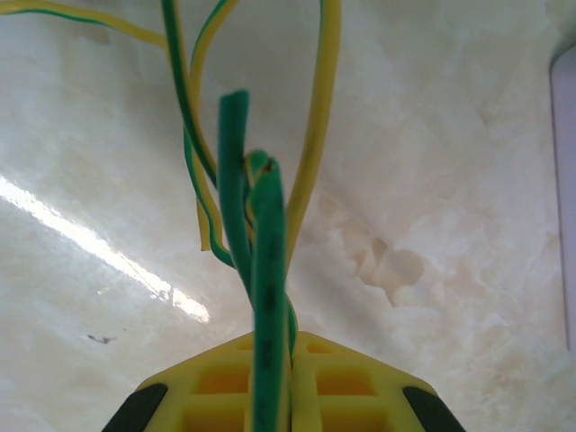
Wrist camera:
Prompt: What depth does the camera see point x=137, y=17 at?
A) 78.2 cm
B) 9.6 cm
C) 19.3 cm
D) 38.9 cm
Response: B) 9.6 cm

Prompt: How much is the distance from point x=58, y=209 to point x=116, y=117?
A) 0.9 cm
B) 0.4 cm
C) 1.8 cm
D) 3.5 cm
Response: D) 3.5 cm

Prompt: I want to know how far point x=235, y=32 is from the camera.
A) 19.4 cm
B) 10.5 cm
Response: B) 10.5 cm

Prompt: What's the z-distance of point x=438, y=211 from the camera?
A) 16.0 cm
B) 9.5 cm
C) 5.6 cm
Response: A) 16.0 cm

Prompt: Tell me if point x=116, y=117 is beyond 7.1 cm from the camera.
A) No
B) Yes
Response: B) Yes

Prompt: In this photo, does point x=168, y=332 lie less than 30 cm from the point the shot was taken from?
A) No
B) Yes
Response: B) Yes

